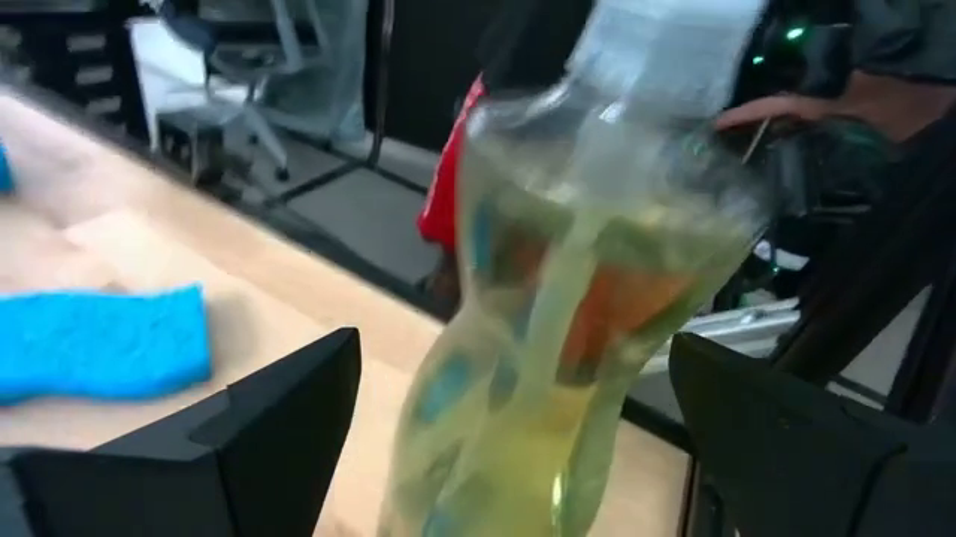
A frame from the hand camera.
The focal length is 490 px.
Query: I need to know whether the blue sponge at pixel x=97, y=345 is less than 56 cm from the hand's fingertips.
(a) Yes
(b) No
Result: a
